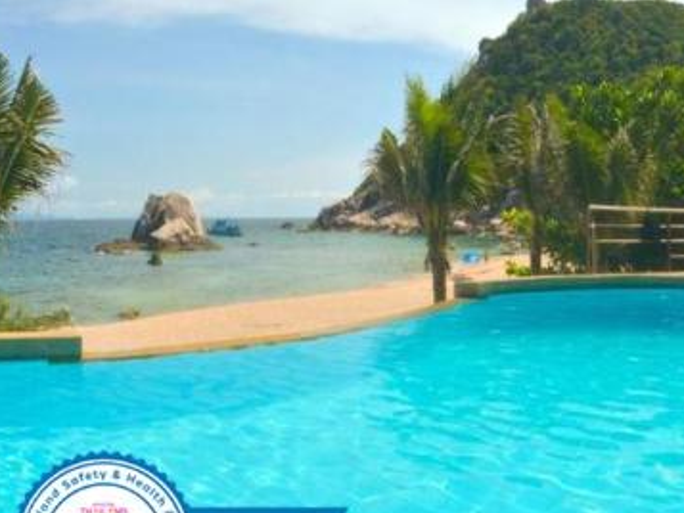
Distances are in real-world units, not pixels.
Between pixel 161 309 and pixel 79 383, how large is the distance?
2395cm

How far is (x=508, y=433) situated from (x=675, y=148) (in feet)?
68.1

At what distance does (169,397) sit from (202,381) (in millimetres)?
707

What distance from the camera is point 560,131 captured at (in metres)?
22.1

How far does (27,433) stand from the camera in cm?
690

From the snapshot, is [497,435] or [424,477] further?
[497,435]

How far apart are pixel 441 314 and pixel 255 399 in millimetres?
7188

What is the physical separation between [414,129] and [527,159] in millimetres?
4330

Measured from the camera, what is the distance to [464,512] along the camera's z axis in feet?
17.9

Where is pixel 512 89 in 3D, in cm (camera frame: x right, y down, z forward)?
(1086, -1117, 7507)

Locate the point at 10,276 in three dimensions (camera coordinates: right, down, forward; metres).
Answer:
(-16.75, 0.97, 51.32)

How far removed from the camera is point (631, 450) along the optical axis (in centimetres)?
702

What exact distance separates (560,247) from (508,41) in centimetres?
6011

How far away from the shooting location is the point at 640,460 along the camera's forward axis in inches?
266

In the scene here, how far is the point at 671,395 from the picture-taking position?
912 cm

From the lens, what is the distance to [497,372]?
33.5ft

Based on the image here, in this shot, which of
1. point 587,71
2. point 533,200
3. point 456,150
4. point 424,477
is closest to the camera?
point 424,477

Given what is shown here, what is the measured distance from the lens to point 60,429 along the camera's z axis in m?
7.05

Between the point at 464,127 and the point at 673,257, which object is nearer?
the point at 464,127

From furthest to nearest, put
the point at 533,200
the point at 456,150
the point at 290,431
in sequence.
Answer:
1. the point at 533,200
2. the point at 456,150
3. the point at 290,431

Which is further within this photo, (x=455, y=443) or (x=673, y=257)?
(x=673, y=257)

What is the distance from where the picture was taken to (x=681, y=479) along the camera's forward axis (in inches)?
249

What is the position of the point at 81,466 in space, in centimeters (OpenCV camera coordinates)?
(-86, 70, 339)
